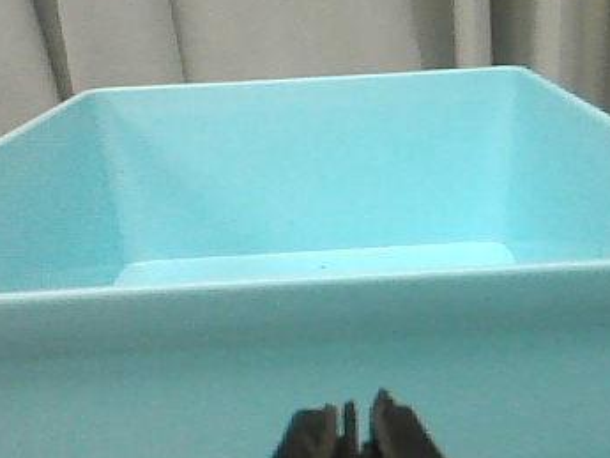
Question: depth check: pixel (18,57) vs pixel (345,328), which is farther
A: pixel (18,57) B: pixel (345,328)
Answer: A

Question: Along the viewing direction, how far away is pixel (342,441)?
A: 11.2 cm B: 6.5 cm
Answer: A

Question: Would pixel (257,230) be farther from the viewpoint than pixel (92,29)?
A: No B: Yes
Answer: A

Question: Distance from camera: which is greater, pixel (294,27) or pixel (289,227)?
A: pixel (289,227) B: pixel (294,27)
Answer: B

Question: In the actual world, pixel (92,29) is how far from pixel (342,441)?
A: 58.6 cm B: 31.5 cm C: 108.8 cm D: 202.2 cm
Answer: A

